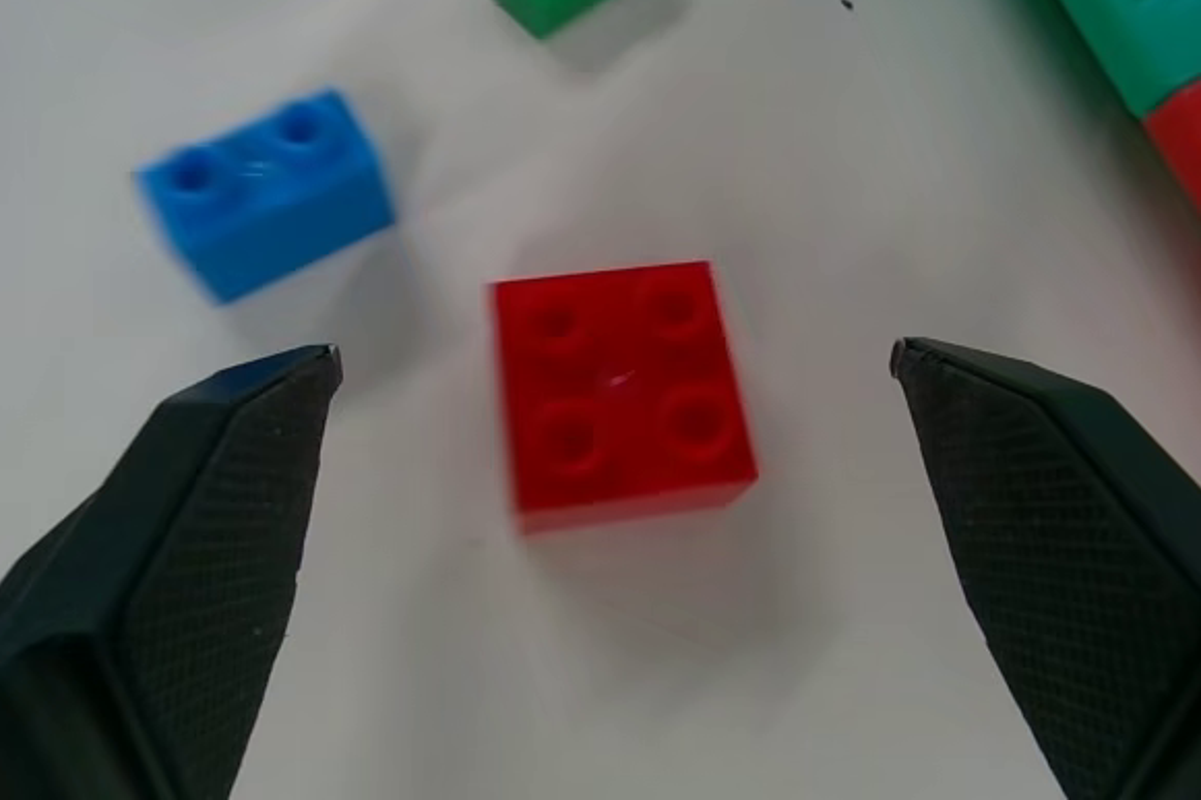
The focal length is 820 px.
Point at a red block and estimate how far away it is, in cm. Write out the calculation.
Pixel: (623, 389)
Endpoints: (606, 272), (636, 516)
Apparent size = sqrt((636 - 606)^2 + (516 - 272)^2) = 246 px
Real size: about 3.5 cm
Depth = focal length * real size / apparent size = 820 * 3.5 / 246 = 11.7 cm
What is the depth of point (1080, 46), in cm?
16.9
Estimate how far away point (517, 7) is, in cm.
16.6
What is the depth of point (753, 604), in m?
0.119
